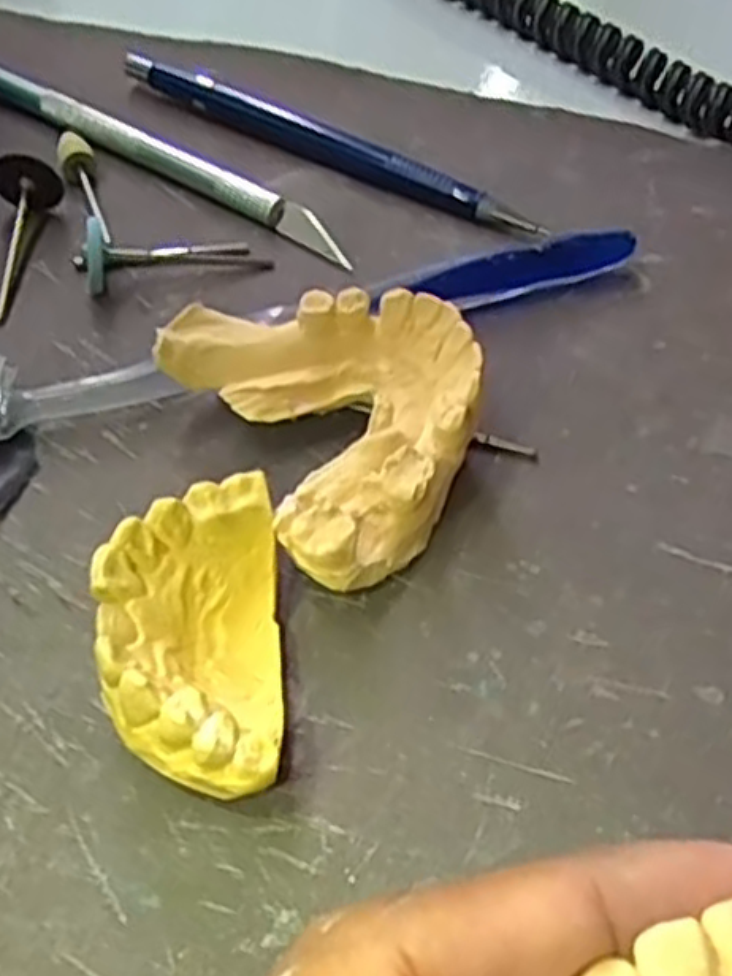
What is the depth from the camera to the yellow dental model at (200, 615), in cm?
16.9
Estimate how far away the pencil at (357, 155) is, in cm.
27.0
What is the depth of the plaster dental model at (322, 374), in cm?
19.9
